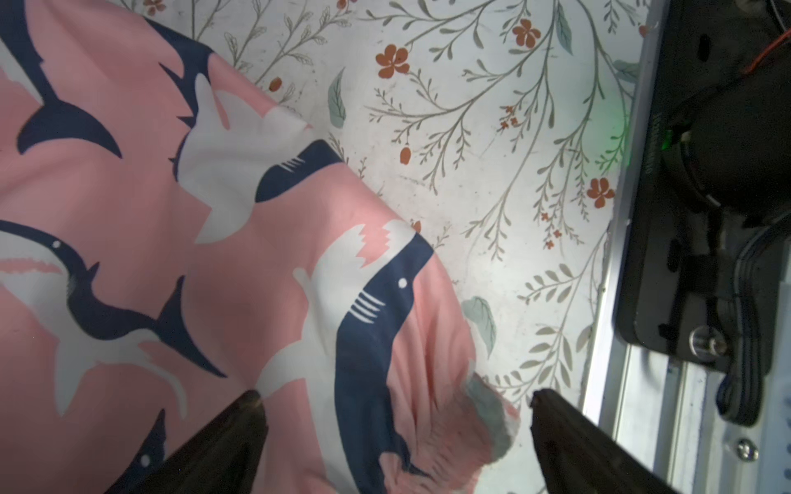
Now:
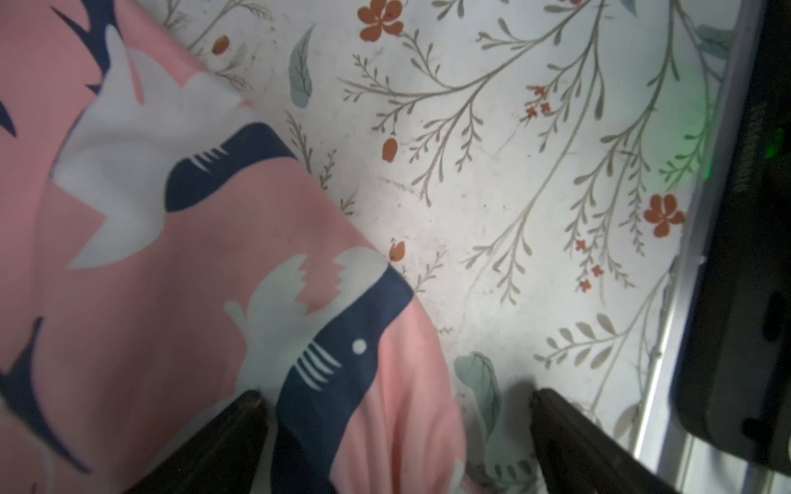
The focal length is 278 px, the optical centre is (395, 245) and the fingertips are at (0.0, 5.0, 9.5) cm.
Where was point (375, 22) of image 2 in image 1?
[389, 64]
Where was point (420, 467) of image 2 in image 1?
[446, 365]
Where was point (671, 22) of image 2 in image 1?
[596, 58]
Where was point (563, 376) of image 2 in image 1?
[539, 309]
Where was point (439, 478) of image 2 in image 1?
[459, 373]
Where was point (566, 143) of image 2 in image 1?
[530, 145]
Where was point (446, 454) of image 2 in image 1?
[463, 356]
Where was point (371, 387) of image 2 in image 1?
[410, 312]
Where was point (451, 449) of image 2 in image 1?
[466, 352]
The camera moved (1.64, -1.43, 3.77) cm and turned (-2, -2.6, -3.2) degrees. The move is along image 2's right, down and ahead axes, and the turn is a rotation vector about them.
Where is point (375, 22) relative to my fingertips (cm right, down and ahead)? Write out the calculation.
Match in image 1: (389, 64)
Lens distortion: small
Corrected for the turn = (389, 64) rotated by (2, 2.6, 3.2) degrees = (412, 50)
Parallax in x = 412 - 375 = 37 px
Pixels from centre = 412 - 395 = 17 px
Depth = (focal length * move right - pixels from centre * move ahead) / parallax = (278 * 1.64 - 17 * 3.77) / 37 = (455.92 - 64.09) / 37 = 391.83 / 37 = 10.6 cm
Right of the camera ≈ -0.8 cm
Down from the camera ≈ -8.0 cm
From the fingertips = (right, down, depth) - fingertips = (-0.8, -8.0, 10.6) - (0.0, 5.0, 9.5) = (-0.8, -13.0, 1.1) cm
Between the fingers? no
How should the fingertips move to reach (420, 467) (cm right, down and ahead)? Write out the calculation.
Match in image 1: (446, 365)
Lens distortion: small
Corrected for the turn = (446, 365) rotated by (2, 2.6, 3.2) degrees = (452, 358)
Parallax in y = 358 - 467 = -109 px
Pixels from centre = 358 - 245 = 113 px
Depth = (focal length * move down - pixels from centre * move ahead) / parallax = (278 * (-1.43) - 113 * 3.77) / (-109) = (-397.54 - 426.01) / (-109) = -823.55 / (-109) = 7.6 cm
Right of the camera ≈ 0.7 cm
Down from the camera ≈ 5.7 cm
From the fingertips = (right, down, depth) - fingertips = (0.7, 5.7, 7.6) - (0.0, 5.0, 9.5) = (0.7, 0.7, -1.9) cm
Between the fingers? yes
